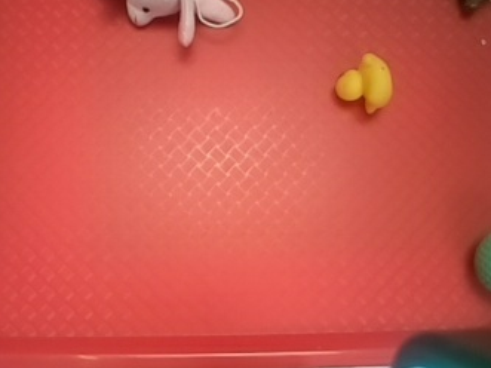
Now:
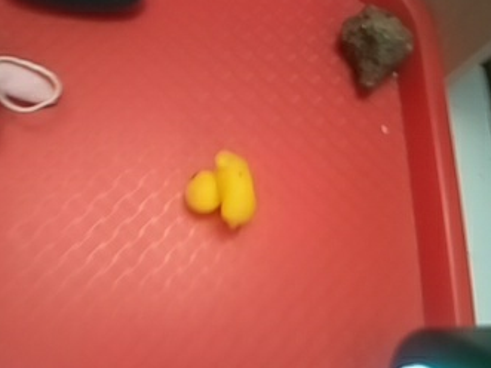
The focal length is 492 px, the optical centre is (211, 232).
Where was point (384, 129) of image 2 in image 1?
[483, 42]
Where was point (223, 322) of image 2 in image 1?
[362, 183]
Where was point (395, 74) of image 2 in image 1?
out of view
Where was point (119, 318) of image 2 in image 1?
[287, 179]
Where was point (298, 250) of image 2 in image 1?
[418, 132]
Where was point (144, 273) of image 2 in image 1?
[304, 147]
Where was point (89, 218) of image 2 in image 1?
[263, 107]
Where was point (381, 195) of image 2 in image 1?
[481, 92]
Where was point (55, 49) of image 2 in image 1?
out of view
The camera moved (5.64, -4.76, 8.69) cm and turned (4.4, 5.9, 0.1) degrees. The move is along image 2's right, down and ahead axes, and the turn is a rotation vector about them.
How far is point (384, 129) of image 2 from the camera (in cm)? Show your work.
Same point in image 1: (483, 42)
Lens distortion: too large to triangulate
Depth by eye ≈ 24.9 cm
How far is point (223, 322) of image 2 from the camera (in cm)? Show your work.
Same point in image 1: (362, 183)
Lens distortion: small
Without the rotation = (362, 183) rotated by (-4.4, -5.9, -0.1) degrees = (307, 222)
Parallax in y = 222 − 322 = -100 px
Pixels from centre = 222 − 232 = -10 px
Depth = (focal length × move down − pixels from centre × move ahead) / parallax = (492 × (-4.76) − (-10) × 8.69) / (-100) = (-2341.92 − (-86.9)) / (-100) = -2255.02 / (-100) = 22.6 cm
